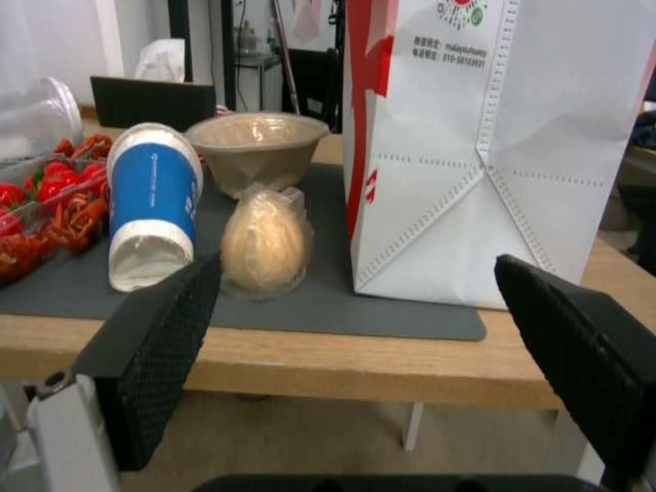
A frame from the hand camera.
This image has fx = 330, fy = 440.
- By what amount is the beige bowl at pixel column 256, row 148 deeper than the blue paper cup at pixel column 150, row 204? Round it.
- 0.12 metres
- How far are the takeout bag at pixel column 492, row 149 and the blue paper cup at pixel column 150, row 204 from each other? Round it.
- 0.29 metres
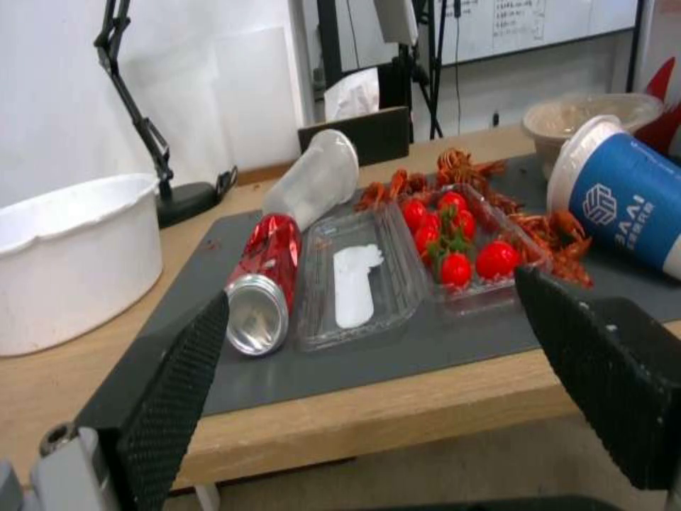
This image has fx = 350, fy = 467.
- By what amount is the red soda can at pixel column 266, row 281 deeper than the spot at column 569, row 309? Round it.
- 0.18 metres
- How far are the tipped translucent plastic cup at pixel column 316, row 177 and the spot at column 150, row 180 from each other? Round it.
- 0.22 metres
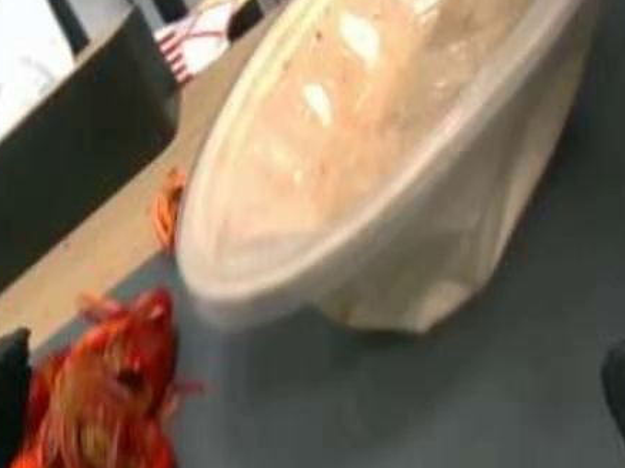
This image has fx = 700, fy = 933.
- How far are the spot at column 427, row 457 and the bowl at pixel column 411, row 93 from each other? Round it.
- 0.14 metres
